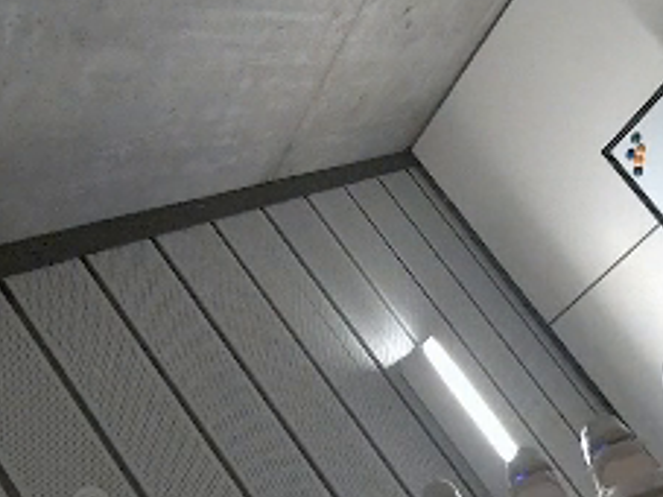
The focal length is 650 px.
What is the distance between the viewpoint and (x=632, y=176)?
6.321ft

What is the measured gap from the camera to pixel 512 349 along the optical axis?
7.504ft

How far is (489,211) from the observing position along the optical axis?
2.59 m

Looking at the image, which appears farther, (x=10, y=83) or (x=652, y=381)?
(x=652, y=381)

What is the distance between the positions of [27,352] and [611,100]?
1.89 metres

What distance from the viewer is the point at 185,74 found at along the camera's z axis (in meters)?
1.61

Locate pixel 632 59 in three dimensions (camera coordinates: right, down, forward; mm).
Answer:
(1001, -559, 2138)

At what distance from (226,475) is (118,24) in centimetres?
89.5

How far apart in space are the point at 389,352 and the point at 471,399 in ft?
1.00

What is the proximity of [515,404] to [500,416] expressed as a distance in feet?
0.30

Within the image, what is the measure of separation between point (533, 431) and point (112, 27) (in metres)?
1.59

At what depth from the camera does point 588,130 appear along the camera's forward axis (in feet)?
7.43

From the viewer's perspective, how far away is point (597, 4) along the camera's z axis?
2195 mm

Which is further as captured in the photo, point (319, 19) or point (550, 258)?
point (550, 258)

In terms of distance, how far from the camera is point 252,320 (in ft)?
6.06

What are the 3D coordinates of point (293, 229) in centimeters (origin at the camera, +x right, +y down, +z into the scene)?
(-10.8, -4.2, 216.4)

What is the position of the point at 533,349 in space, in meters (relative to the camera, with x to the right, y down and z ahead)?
(0.767, 0.352, 2.338)

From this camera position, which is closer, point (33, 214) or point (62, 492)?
point (62, 492)

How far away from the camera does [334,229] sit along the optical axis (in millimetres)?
2252

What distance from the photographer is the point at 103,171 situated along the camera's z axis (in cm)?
167.9

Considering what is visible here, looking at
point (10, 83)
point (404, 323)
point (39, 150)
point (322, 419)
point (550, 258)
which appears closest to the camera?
point (10, 83)

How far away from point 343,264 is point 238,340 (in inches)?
20.43

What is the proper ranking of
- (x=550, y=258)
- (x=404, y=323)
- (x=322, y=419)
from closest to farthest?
(x=322, y=419)
(x=404, y=323)
(x=550, y=258)
